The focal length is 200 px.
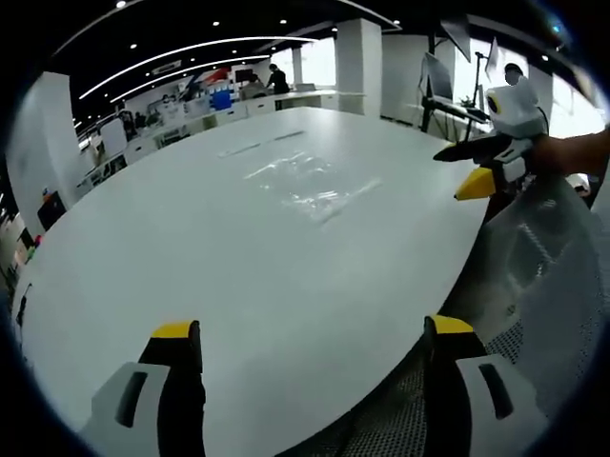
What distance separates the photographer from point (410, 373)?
0.122 metres

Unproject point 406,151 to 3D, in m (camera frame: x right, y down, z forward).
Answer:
(0.263, -0.217, 0.484)

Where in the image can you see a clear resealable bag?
(311, 186)

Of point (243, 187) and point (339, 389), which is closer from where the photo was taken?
point (339, 389)

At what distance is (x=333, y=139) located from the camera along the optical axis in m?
0.557

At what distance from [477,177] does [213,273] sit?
1.009ft

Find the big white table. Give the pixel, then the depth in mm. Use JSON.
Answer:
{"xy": [191, 257], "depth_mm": 231}

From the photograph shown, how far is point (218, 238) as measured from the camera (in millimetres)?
256

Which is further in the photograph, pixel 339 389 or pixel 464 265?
pixel 464 265

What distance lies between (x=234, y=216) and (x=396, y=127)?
768mm

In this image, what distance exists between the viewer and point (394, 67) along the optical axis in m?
3.111

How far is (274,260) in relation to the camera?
22.5 centimetres

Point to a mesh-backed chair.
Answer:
(534,305)

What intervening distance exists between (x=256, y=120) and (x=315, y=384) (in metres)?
1.089

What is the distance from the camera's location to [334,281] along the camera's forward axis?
20.1cm

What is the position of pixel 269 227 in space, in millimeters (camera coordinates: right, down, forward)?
(-56, -5, 270)

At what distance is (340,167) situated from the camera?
1.316 ft

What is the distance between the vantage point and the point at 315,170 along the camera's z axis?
392 millimetres

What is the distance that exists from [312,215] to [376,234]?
9.3 centimetres
